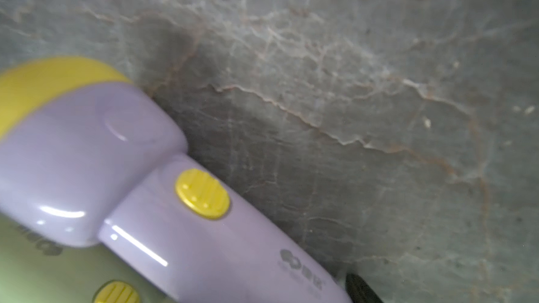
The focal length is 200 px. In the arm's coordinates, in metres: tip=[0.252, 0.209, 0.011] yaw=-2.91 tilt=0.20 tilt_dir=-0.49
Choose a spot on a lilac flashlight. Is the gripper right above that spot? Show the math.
Lilac flashlight: at (186, 225)
Spot straight below the gripper: (285, 276)
Offset right in the picture ≈ -0.023 m
Offset up in the picture ≈ 0.047 m
Picture right, in the arm's axes = (cos(yaw), sin(yaw)) = (cos(-2.91), sin(-2.91)) = (-0.973, -0.230)
Picture up, in the arm's axes = (-sin(yaw), cos(yaw)) = (0.230, -0.973)
Move = offset right · picture right + offset up · picture up = -0.023 · (-0.973, -0.230) + 0.047 · (0.230, -0.973) = (0.033, -0.040) m
Goal = tip + move = (0.252, 0.209) + (0.033, -0.040) = (0.285, 0.169) m
Distance to move = √(0.033² + (-0.040)²) = 0.052 m
Lined up (within 0.02 m)? 0.052 ≥ 0.02, so no
